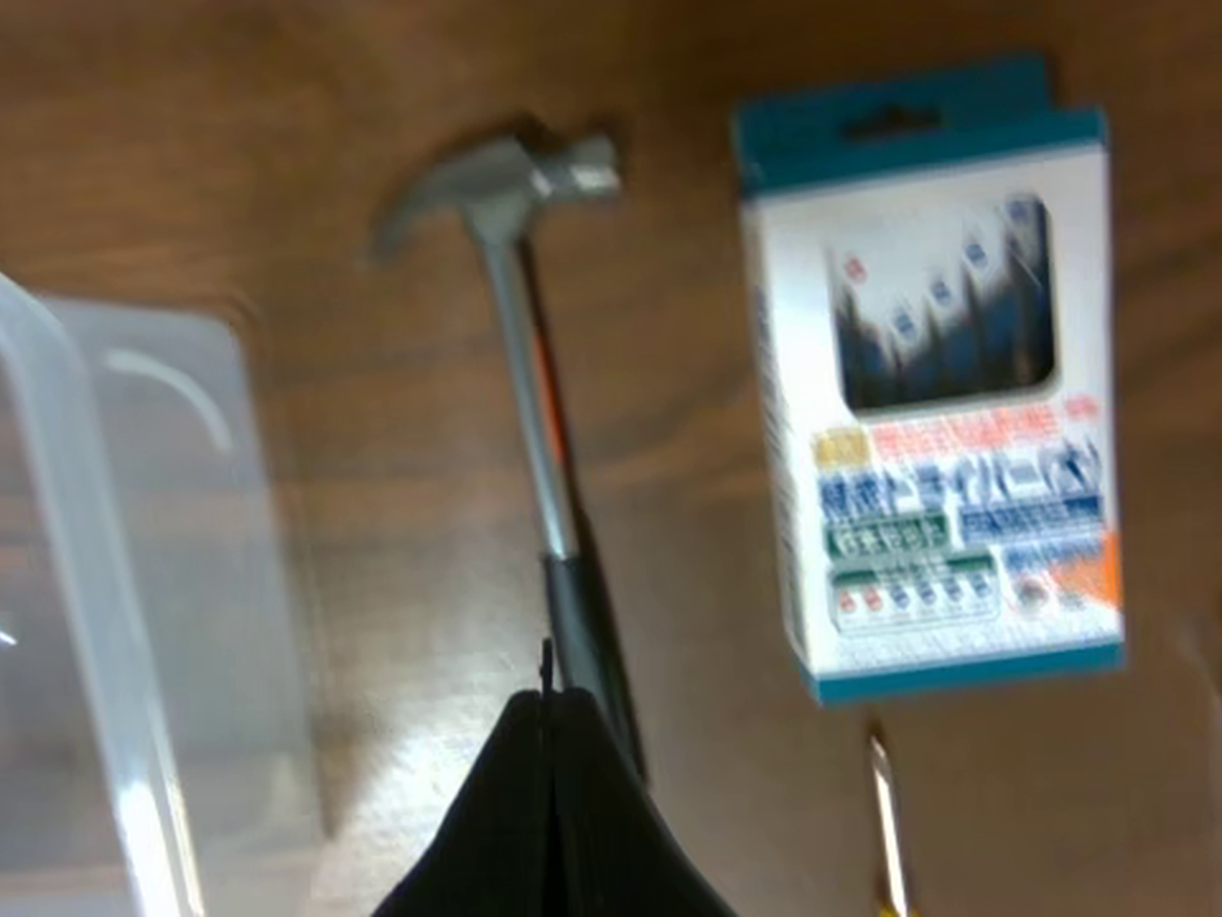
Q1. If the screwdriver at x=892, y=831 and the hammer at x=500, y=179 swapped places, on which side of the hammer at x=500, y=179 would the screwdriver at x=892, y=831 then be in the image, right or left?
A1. left

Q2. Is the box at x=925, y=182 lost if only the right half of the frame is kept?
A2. no

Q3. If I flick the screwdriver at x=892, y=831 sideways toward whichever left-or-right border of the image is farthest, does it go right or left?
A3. left

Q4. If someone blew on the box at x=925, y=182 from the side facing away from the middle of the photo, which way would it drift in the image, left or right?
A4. left

